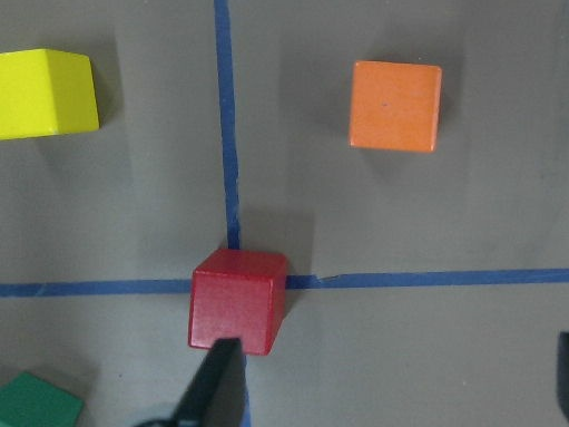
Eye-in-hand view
Input: The green block at pixel <30, 404> doesn't move. Which direction in the frame, up or down, does the yellow block at pixel <48, 98> have to travel to reach it?
A) down
B) up
Output: A
Input: For the yellow block at pixel <48, 98> to end up at the red block at pixel <238, 284>, does it shift right or left?
A) left
B) right
Output: B
Input: The orange block at pixel <394, 95> is where the green block at pixel <30, 404> has to end up. Which way does it move, left or right?
A) left
B) right
Output: B
